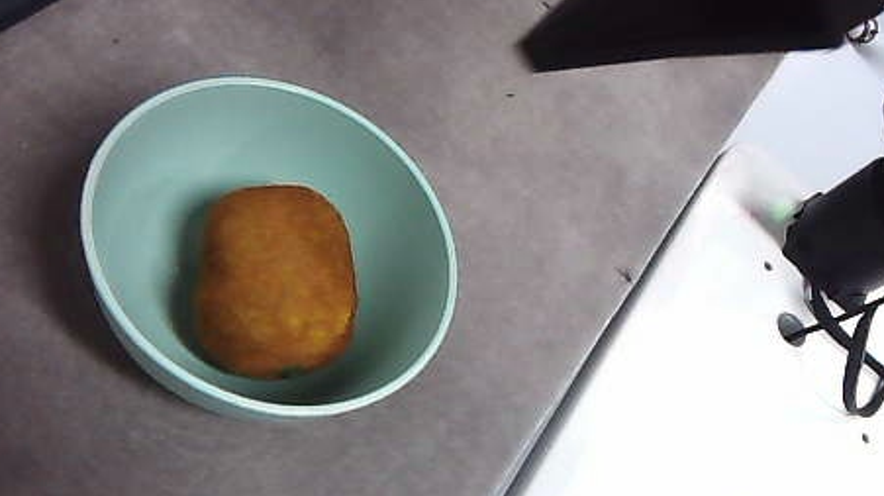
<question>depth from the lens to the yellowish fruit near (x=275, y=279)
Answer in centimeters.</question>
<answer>From where the picture was taken, the yellowish fruit near (x=275, y=279) is about 29.1 centimeters away.</answer>
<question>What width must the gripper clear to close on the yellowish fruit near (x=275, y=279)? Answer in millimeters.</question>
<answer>Width-wise, the yellowish fruit near (x=275, y=279) comes in at 52 millimeters.</answer>
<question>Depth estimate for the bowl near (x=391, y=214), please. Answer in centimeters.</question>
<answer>Measured from the camera, the bowl near (x=391, y=214) is 32.8 centimeters away.</answer>
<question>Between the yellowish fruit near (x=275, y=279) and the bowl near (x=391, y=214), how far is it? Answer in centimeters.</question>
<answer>The distance separating the bowl near (x=391, y=214) and the yellowish fruit near (x=275, y=279) is roughly 5.6 centimeters.</answer>
